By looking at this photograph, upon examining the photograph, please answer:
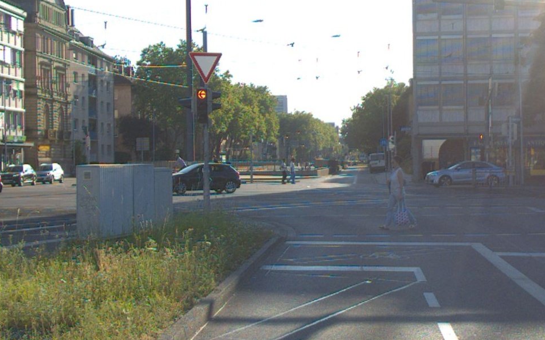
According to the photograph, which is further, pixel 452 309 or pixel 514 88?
pixel 514 88

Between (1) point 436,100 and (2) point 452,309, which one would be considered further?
(1) point 436,100

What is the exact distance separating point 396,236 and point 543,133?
46.6m

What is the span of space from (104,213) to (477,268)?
5583 mm

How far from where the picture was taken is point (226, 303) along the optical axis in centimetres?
985

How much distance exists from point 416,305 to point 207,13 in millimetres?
19712

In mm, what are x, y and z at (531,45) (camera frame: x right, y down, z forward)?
(16835, -7751, 58558)

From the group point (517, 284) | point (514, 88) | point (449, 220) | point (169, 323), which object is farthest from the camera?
point (514, 88)

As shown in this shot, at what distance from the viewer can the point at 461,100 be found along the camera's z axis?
64643 mm

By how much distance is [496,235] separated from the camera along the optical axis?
18.8 metres

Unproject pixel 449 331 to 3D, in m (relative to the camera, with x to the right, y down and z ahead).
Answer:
(1.62, 1.41, 8.30)

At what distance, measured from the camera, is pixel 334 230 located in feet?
66.9

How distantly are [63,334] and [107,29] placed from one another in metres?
24.9

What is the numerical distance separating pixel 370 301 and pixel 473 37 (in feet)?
186

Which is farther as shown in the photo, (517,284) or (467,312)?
(517,284)

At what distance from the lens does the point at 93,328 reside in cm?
696

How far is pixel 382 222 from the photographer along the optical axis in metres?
22.8

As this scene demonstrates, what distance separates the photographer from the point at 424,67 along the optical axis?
6514cm

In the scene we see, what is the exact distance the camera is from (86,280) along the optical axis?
9144 millimetres

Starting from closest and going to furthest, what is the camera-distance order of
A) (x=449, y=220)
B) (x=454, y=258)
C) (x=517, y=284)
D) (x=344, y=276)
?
(x=517, y=284) < (x=344, y=276) < (x=454, y=258) < (x=449, y=220)

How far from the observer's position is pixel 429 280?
39.3ft

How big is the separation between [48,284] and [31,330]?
1568mm

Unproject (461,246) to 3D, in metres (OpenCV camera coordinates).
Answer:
(3.41, 1.31, 16.33)
